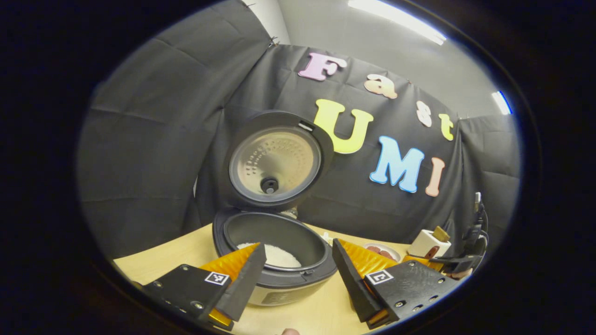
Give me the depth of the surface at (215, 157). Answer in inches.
Roughly 30.1 inches
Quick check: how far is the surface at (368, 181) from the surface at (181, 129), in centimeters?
Roughly 105.7 centimeters
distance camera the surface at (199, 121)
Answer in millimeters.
Roughly 620 millimeters
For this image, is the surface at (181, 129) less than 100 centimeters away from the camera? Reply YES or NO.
YES
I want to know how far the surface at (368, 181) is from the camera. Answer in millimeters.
Roughly 806 millimeters
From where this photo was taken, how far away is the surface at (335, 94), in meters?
Roughly 0.845 meters
